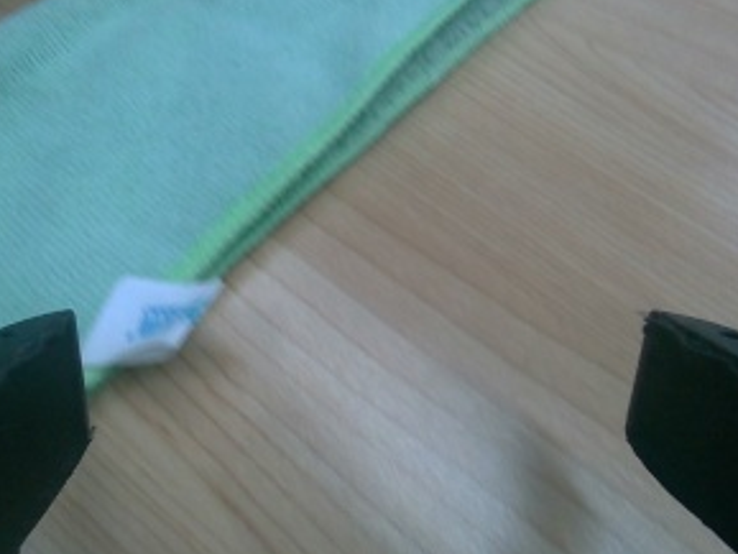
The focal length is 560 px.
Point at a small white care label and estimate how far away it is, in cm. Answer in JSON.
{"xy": [154, 310], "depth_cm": 12.2}
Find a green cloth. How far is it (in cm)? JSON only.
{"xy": [105, 146], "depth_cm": 15.5}
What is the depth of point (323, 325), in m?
0.134
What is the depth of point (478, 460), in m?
0.117
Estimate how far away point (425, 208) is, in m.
0.150
